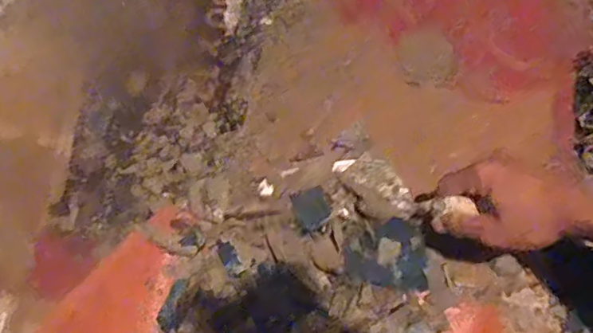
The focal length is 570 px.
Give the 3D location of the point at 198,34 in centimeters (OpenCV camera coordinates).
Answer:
(-12.9, -17.3, 74.7)

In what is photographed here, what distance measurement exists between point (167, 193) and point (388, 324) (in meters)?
0.282

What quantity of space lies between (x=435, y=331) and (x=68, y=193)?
441 mm

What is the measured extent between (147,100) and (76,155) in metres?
0.109

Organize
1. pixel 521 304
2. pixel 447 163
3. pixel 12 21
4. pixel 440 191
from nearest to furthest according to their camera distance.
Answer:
pixel 440 191 → pixel 521 304 → pixel 447 163 → pixel 12 21

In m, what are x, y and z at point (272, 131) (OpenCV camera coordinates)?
(-0.029, -0.043, 0.690)

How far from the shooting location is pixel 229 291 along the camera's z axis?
1.865 ft

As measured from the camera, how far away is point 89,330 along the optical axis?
57.1 centimetres

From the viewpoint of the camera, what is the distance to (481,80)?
2.373 feet

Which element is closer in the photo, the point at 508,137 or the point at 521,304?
the point at 521,304

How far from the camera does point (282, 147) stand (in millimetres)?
677

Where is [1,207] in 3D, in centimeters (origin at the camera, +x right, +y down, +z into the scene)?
(-34.2, 4.8, 66.1)

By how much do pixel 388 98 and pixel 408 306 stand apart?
26.0 centimetres

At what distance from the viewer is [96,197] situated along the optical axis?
2.186ft

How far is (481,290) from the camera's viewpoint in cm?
61.0

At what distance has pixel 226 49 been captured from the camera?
74.0 centimetres

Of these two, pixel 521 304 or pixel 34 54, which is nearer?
pixel 521 304

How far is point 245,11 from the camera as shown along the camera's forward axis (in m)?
0.764

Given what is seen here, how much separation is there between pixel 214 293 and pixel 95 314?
0.125 meters

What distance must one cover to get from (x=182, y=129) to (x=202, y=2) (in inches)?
7.48

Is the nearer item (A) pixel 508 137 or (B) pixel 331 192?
(B) pixel 331 192

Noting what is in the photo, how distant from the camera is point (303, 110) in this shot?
703 millimetres

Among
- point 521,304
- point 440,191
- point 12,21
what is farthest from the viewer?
point 12,21
